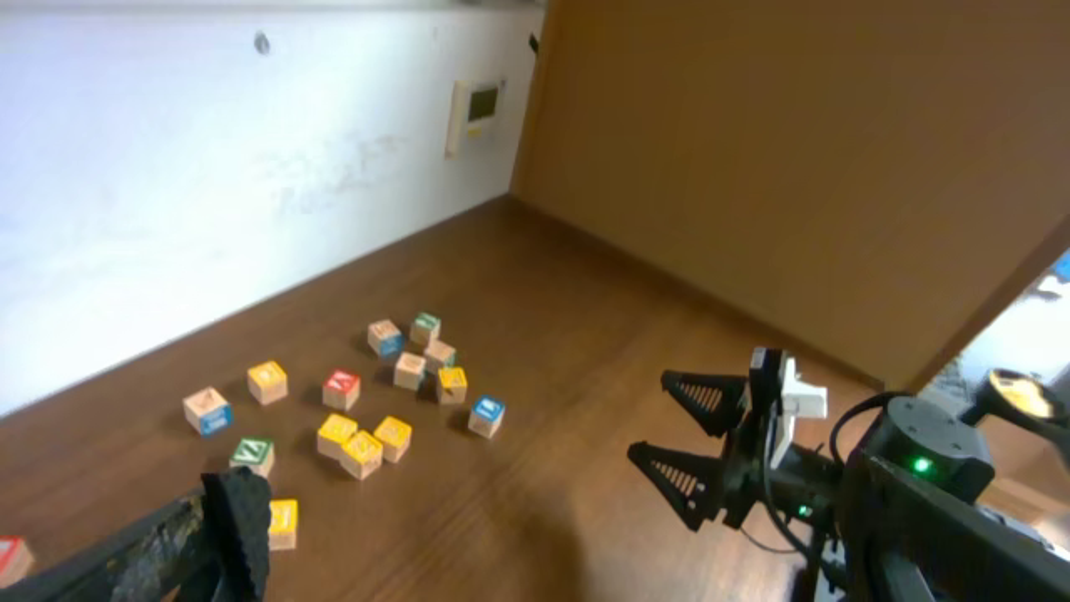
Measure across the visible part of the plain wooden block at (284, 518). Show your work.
Physical size ≈ 4.2 cm
Edges: (284, 500), (284, 549)
Size in pixels = 549 − 500 = 49 px
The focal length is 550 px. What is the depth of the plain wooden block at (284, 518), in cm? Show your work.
Distance from the camera = focal length × physical size ÷ size in pixels = 550 × 4.2 ÷ 49 = 47.1 cm
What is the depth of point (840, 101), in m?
0.79
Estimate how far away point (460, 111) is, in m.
0.89
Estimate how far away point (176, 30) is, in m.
0.49
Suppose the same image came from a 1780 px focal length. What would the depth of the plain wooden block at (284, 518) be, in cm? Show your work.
Distance from the camera = focal length × physical size ÷ size in pixels = 1780 × 4.2 ÷ 49 = 152.6 cm
